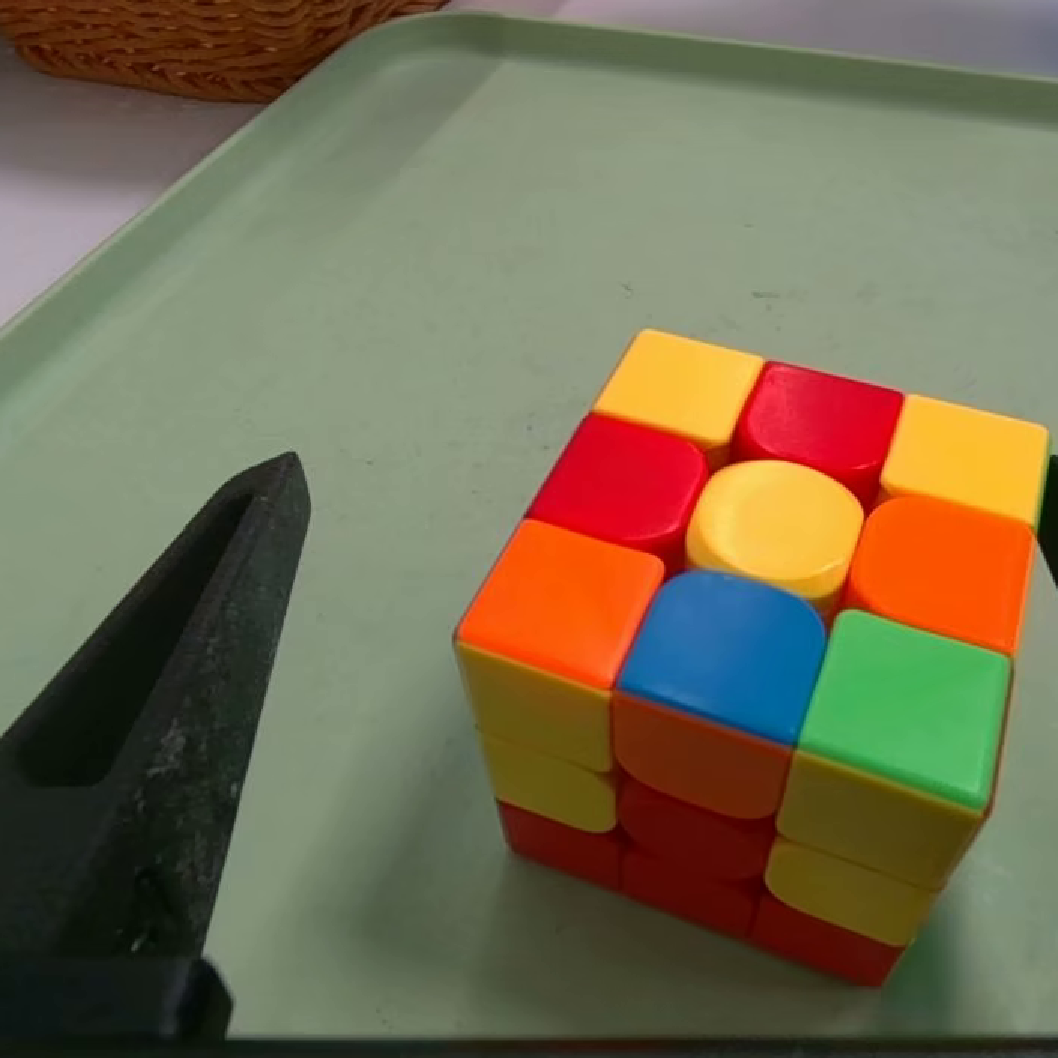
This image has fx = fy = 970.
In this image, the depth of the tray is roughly 264 mm.
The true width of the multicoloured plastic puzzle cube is 55 mm.
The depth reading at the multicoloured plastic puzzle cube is 102 mm.
